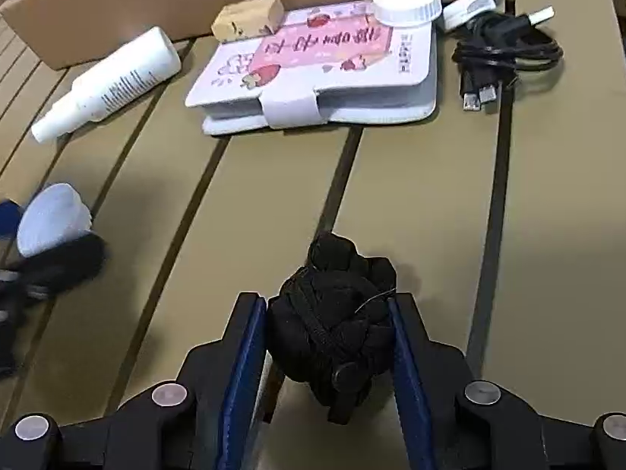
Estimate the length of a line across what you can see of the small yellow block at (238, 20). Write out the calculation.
True size ≈ 3.7 cm
Endpoints: (210, 26), (285, 11)
Size in pixels = √((285 − 210)² + (26 − 11)²) = 76 px
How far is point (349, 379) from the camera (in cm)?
9.9
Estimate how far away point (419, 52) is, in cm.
17.0
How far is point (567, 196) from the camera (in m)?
0.14
